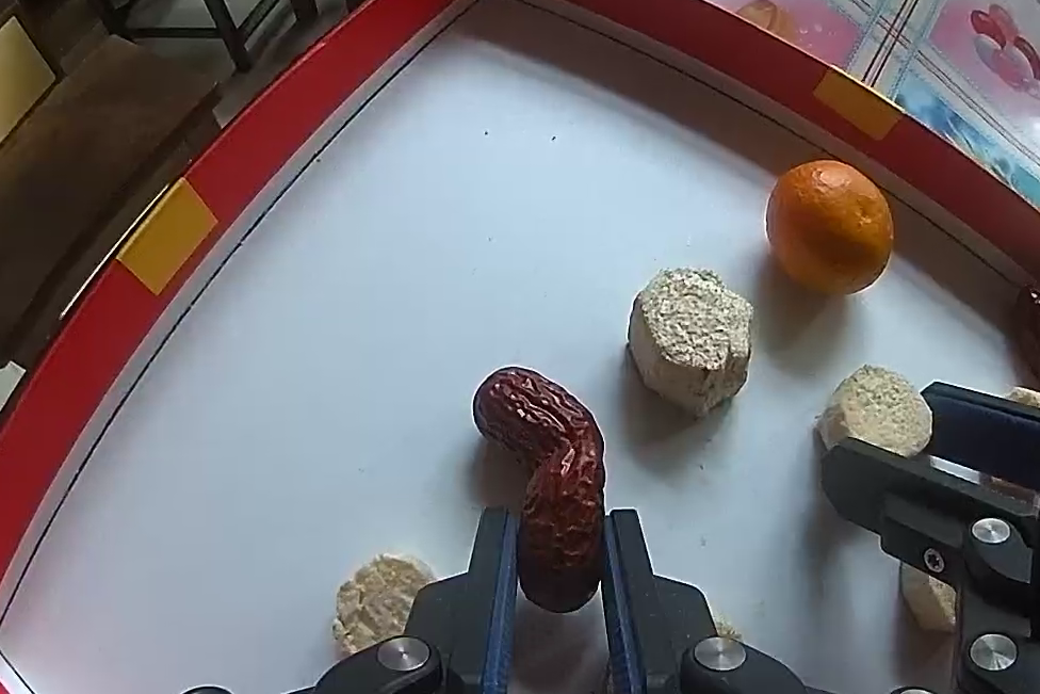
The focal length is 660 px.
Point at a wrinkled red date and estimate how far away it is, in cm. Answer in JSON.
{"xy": [523, 413], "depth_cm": 12.8}
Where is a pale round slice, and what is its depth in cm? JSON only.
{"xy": [689, 326], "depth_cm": 13.4}
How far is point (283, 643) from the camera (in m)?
0.12
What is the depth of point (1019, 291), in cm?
15.9
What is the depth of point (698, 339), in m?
0.13
